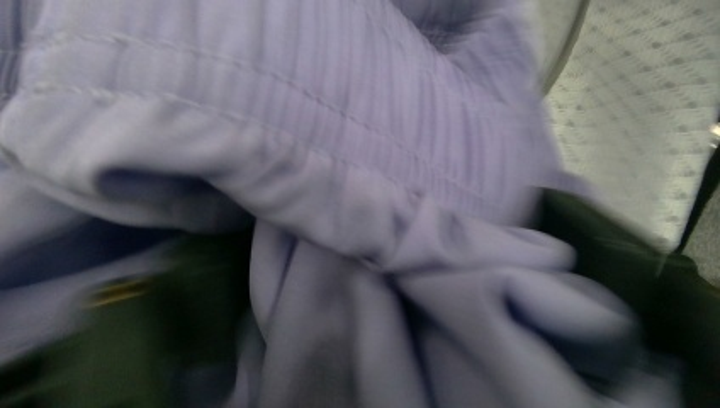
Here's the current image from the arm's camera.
From this vantage point, how far off is point column 416, row 232? around 7.5 cm
Check whether the distance from the camera to point column 72, row 75 is below 5 cm. nope
Is point column 106, row 162 out past 3 cm from the camera? yep
How far is point column 416, row 232 located from point column 77, row 235? around 7.7 cm
Give the depth of point column 73, row 162 relative to the camera. around 7.0 cm
Measure the straight-line distance from point column 87, row 138 to point column 72, row 75. around 1.3 cm
